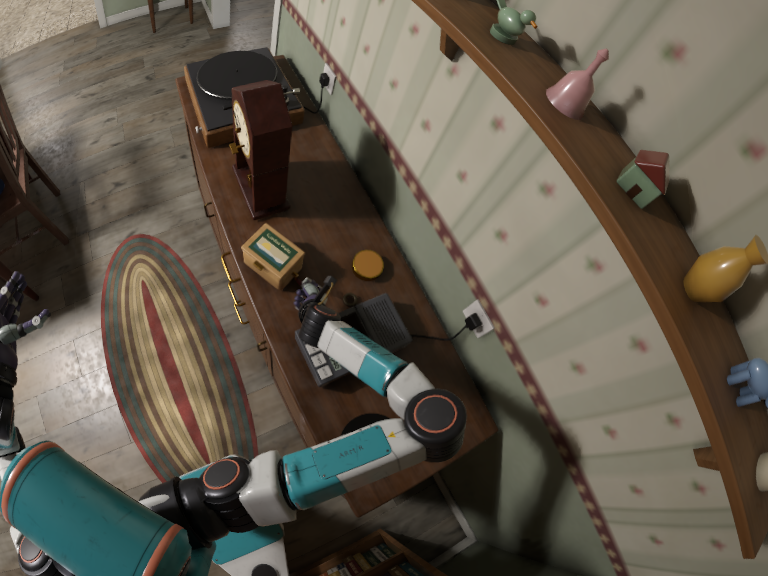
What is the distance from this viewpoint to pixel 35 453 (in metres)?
0.297

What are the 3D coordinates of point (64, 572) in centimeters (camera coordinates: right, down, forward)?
(-50.1, 44.6, 35.4)

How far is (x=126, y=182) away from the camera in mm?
1868

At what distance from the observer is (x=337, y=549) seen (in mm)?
1472

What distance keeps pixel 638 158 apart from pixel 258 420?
1675mm

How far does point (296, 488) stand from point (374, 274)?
68.8 cm

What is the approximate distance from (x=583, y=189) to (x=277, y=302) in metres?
0.820

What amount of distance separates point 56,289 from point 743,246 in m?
2.464

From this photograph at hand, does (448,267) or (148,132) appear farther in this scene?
(148,132)

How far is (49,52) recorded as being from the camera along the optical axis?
207.9 cm

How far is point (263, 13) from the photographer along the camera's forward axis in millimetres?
2757

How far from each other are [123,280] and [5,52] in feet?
10.285

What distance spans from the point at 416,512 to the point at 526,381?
1.112m

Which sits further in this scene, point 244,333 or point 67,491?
point 244,333

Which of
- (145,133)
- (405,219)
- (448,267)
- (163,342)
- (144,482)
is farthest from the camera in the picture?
(145,133)

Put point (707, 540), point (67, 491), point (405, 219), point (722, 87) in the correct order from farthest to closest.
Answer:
point (405, 219) → point (707, 540) → point (722, 87) → point (67, 491)

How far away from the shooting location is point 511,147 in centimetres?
68.2

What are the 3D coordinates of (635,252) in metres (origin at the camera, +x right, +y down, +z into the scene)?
(0.285, -0.040, 0.383)

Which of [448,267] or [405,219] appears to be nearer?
[448,267]

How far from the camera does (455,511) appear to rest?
5.329 ft

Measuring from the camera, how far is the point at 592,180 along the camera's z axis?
40.8 cm

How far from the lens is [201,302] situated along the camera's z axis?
174.5 cm

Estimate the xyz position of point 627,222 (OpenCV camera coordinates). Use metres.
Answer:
(0.286, -0.077, 0.398)
